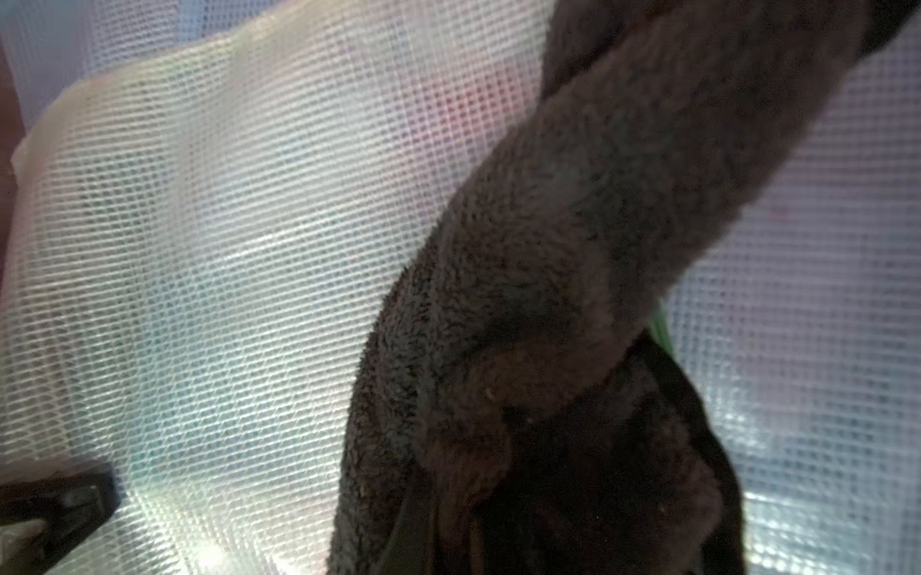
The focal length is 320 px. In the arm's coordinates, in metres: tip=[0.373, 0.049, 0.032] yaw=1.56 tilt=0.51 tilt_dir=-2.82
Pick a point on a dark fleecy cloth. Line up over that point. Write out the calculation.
Dark fleecy cloth: at (475, 465)
Spot straight below the gripper: (456, 469)
Gap right in the picture ≈ 0.009 m
Gap up in the picture ≈ 0.013 m
Picture right, in the arm's axes = (cos(yaw), sin(yaw)) = (cos(1.56), sin(1.56)) = (0.011, 1.000)
Picture up, in the arm's axes = (-sin(yaw), cos(yaw)) = (-1.000, 0.011)
Move = gap right × picture right + gap up × picture up = 0.009 × (0.011, 1.000) + 0.013 × (-1.000, 0.011) = (-0.013, 0.009) m
Target = tip + move = (0.373, 0.049) + (-0.013, 0.009) = (0.360, 0.058) m
Distance to move = √((-0.013)² + 0.009²) = 0.016 m
Lined up before the move (within 0.02 m)? 0.016 < 0.02, so yes
